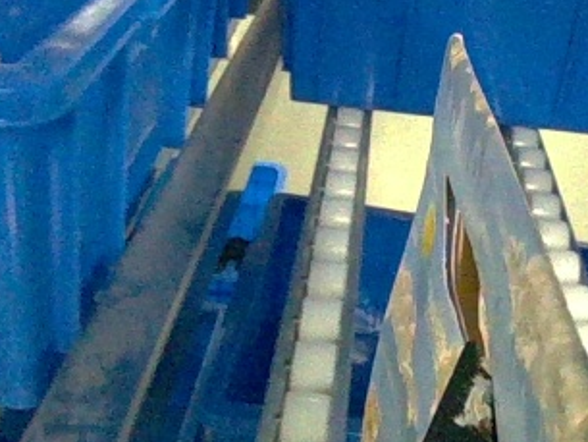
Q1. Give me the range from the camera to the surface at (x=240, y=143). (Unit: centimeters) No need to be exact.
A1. 58 centimeters

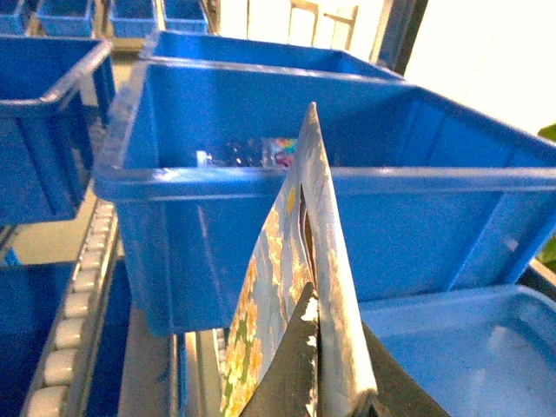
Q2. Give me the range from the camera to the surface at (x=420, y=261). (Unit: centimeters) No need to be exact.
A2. 35 centimeters

